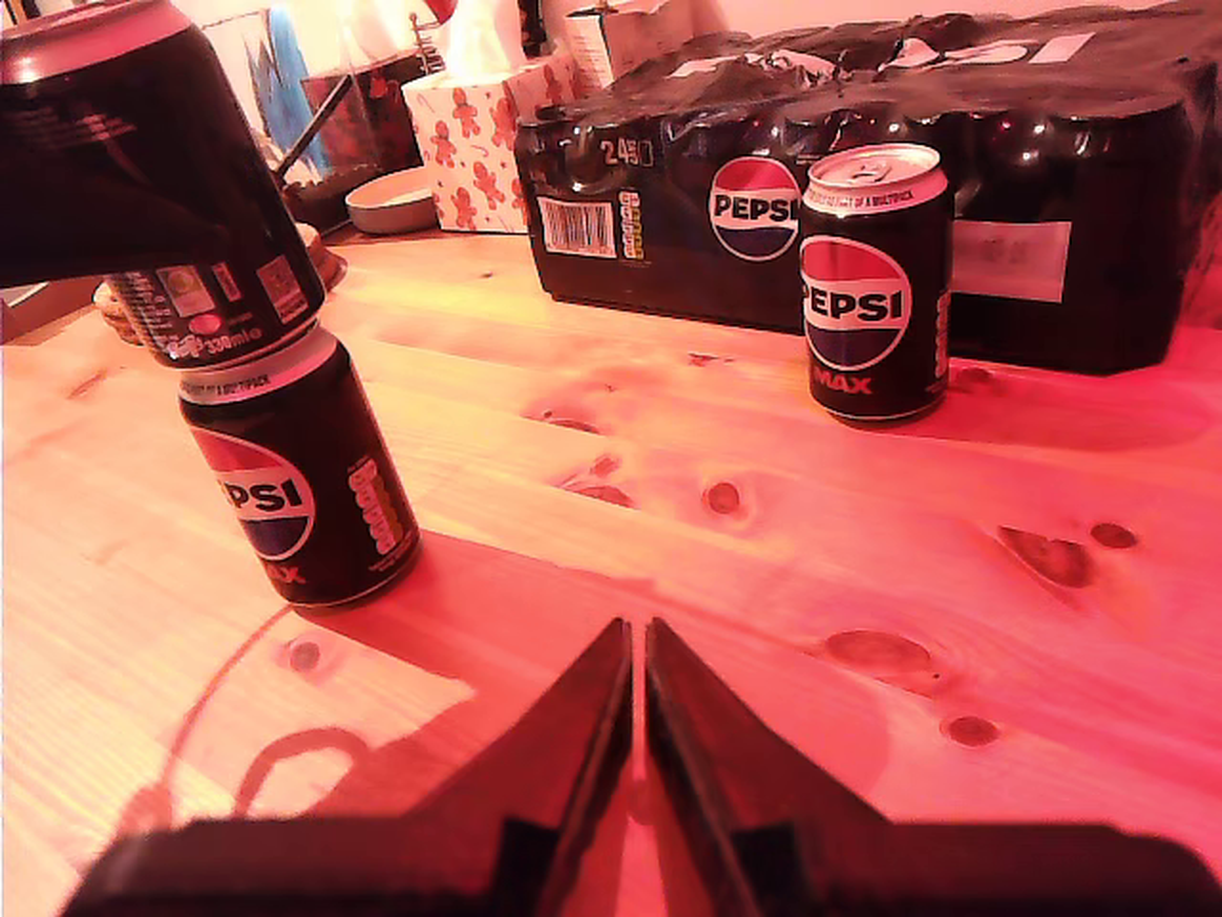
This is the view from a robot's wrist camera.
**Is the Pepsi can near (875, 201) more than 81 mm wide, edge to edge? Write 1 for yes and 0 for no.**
0

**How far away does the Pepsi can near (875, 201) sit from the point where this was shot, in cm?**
35.4 cm

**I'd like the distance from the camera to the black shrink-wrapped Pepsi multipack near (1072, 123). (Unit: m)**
0.371 m

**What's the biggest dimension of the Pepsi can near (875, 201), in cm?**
12.2 cm

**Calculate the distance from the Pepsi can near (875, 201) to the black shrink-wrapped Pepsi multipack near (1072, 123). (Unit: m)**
0.098 m

